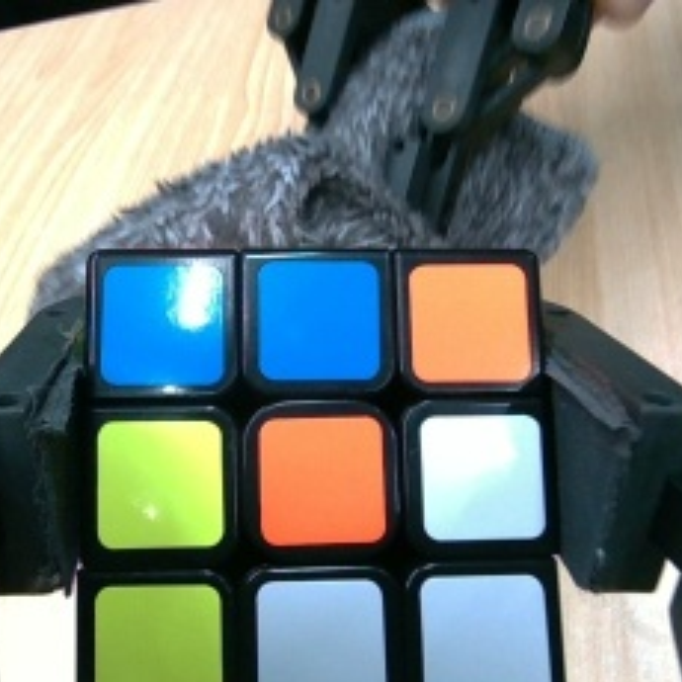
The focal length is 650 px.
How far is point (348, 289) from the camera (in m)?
0.08
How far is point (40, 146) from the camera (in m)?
0.39
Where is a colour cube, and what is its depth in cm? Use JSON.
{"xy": [315, 481], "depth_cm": 8.0}
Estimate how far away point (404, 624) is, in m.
0.08
